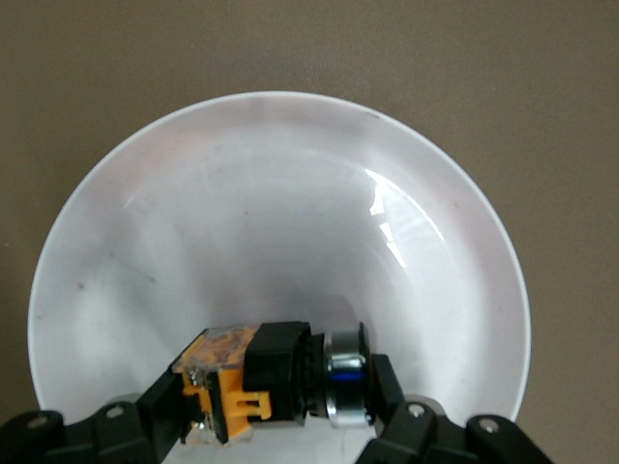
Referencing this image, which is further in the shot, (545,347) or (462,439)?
(545,347)

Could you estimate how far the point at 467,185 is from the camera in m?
0.13

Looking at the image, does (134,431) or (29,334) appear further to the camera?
(29,334)

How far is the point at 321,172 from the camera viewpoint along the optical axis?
147 millimetres

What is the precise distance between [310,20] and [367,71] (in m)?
0.03

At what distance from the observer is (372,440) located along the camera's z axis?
92 mm

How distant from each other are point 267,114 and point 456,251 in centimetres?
9.0

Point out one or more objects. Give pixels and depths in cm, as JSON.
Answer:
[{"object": "orange switch", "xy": [275, 382], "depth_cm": 11.6}]

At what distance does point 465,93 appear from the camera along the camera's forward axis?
0.15 m

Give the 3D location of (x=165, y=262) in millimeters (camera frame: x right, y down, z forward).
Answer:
(-59, 12, 151)

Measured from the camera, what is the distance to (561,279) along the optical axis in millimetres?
157

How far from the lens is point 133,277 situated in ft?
0.49

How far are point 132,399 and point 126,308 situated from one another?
3.5cm

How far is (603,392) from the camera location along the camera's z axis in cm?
16.1

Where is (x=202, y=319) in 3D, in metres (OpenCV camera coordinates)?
(-0.045, 0.035, 0.154)

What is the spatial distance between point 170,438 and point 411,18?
0.18 m

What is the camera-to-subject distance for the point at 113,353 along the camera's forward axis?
0.15 metres

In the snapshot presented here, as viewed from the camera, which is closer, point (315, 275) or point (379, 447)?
point (379, 447)
